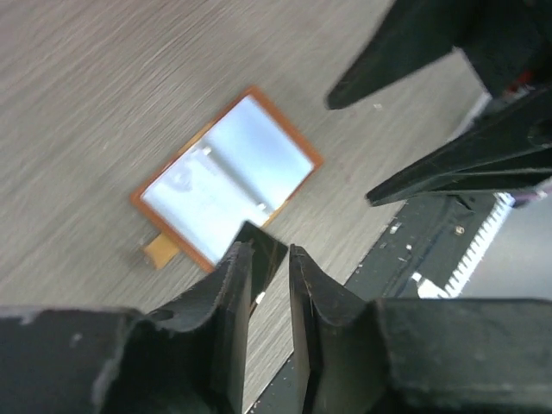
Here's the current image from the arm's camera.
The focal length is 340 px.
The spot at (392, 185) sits 16 cm from the camera.
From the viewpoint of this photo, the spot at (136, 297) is 28 cm away.
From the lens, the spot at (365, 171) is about 37 cm away.
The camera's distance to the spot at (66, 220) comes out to 26 cm.
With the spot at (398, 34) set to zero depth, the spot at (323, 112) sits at 20 cm.
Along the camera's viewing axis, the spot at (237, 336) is 10 cm out.
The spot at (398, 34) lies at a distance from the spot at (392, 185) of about 7 cm.
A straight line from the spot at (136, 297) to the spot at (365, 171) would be 26 cm long.
